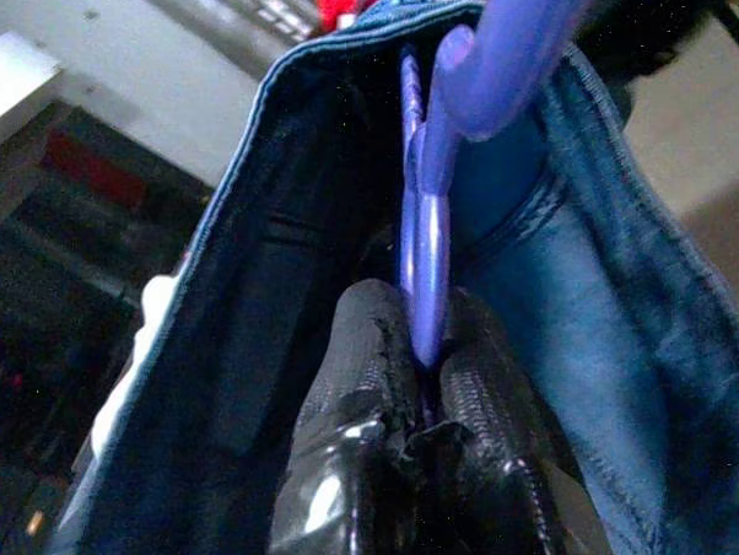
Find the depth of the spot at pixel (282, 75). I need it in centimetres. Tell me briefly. In this image, the depth of the spot at pixel (282, 75) is roughly 12.8 cm.
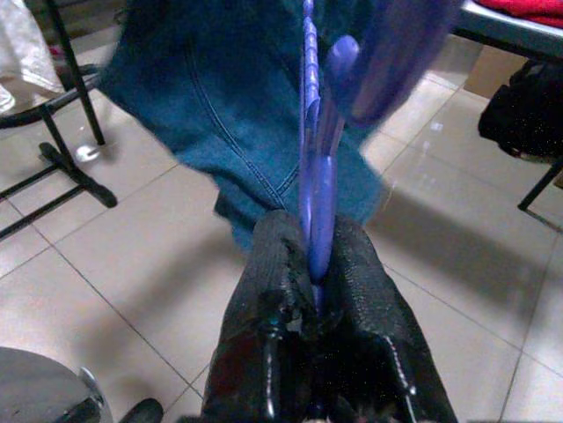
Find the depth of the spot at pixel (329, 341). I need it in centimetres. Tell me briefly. In this image, the depth of the spot at pixel (329, 341) is roughly 6.1 cm.
